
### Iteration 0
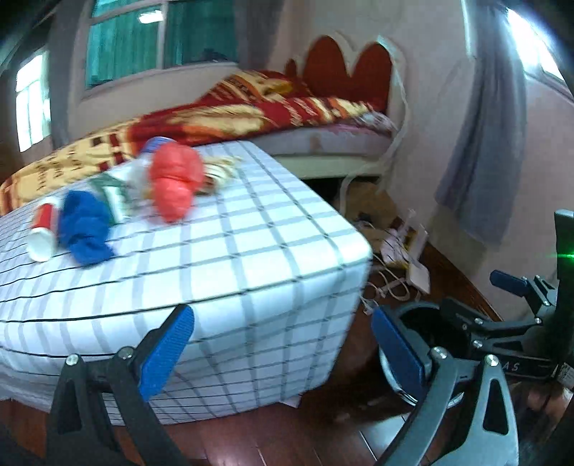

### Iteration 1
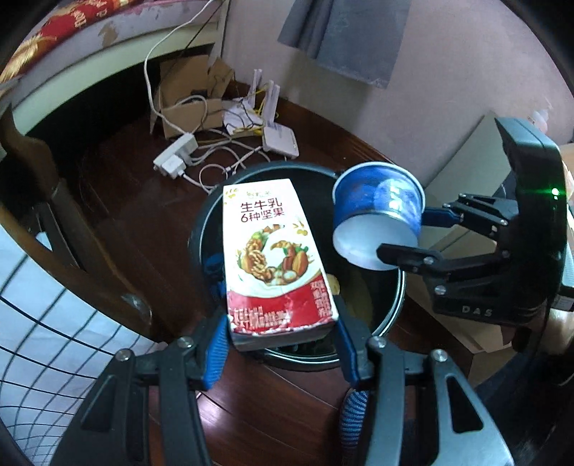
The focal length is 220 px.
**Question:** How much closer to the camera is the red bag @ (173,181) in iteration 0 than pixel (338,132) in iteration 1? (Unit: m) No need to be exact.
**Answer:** 0.45

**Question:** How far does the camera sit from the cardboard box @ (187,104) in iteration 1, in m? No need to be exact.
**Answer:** 0.52

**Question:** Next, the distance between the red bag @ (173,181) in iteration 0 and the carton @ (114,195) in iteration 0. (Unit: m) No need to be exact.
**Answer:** 0.10

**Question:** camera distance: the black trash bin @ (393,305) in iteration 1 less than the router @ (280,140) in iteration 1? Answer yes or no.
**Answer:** Yes.

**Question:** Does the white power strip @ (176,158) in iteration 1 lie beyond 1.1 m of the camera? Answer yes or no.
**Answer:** No.

